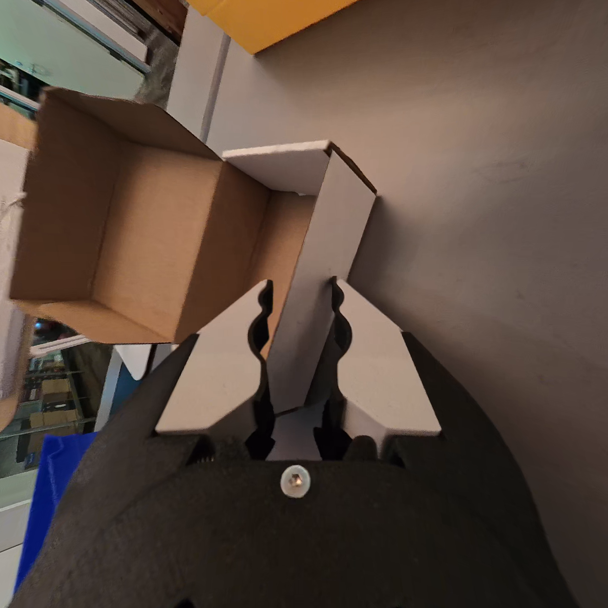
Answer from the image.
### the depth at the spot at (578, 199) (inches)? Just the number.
4.1

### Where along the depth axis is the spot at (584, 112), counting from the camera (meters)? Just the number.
0.106

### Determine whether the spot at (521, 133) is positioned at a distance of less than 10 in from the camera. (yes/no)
Yes

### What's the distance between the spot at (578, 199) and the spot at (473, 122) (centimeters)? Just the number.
6.3

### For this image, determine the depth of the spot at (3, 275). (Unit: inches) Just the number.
9.5

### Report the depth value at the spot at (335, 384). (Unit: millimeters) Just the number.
74

